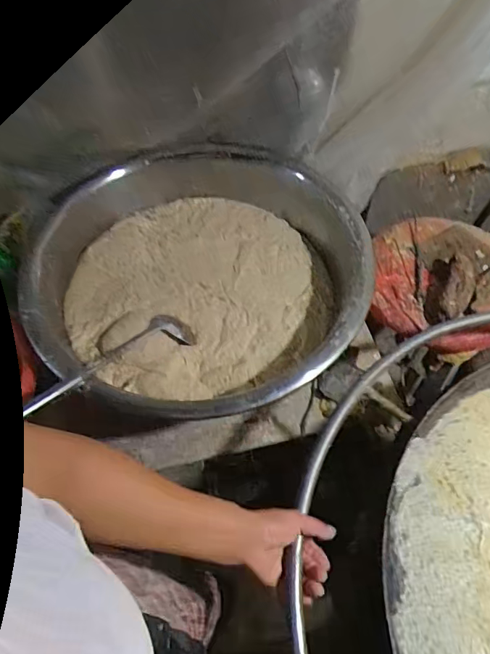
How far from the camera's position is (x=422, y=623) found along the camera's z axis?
0.490m

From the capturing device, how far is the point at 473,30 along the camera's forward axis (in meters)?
0.793

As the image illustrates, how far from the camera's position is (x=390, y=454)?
827 millimetres

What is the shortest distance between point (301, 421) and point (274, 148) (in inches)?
21.67

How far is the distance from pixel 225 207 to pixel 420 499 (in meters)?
0.694

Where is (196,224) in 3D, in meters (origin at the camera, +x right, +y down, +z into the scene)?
(-0.103, -0.219, 1.009)

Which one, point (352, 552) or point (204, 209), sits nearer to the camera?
point (352, 552)

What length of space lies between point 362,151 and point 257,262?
31.6cm

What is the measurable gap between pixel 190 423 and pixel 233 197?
0.528 metres

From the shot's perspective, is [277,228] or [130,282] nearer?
[130,282]

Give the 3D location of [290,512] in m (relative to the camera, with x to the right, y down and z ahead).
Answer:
(0.052, 0.211, 0.540)

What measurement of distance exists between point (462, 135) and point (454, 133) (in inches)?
1.10

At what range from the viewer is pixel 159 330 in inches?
31.97

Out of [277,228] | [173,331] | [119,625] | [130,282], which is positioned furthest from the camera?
[277,228]

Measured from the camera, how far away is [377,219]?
4.206 ft

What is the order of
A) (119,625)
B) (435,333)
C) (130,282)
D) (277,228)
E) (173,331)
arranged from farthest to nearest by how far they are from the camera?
(277,228)
(130,282)
(173,331)
(435,333)
(119,625)

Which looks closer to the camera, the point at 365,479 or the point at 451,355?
the point at 365,479

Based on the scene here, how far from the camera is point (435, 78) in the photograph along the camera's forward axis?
0.874m

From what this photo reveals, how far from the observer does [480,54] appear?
2.776ft

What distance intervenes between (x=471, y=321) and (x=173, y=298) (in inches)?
20.35

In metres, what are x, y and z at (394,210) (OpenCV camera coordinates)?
(0.394, -0.306, 1.247)

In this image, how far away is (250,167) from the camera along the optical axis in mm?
1016

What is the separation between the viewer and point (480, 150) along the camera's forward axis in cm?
110.7
